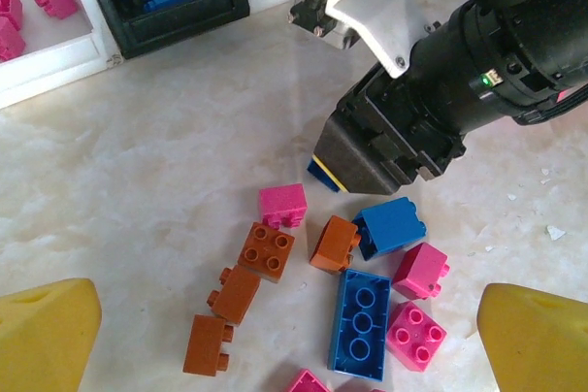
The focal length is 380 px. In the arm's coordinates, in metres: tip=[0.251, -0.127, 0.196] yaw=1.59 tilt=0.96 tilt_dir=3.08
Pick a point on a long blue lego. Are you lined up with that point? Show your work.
Long blue lego: at (360, 321)
Spot straight below the gripper: (253, 345)
Gap right in the picture: about 0.069 m
Gap up in the picture: about 0.015 m
Picture right, in the arm's axes = (cos(yaw), sin(yaw)) = (cos(1.59), sin(1.59)) = (-0.019, 1.000)
Picture up, in the arm's axes = (-sin(yaw), cos(yaw)) = (-1.000, -0.019)
Move = gap right * picture right + gap up * picture up = 0.069 * (-0.019, 1.000) + 0.015 * (-1.000, -0.019) = (-0.016, 0.069) m
New position = tip + move = (0.251, -0.127) + (-0.016, 0.069) = (0.235, -0.058) m
Distance to move = sqrt((-0.016)^2 + 0.069^2) = 0.071 m
Lined up (within 0.02 m)? 0.071 >= 0.02, so no
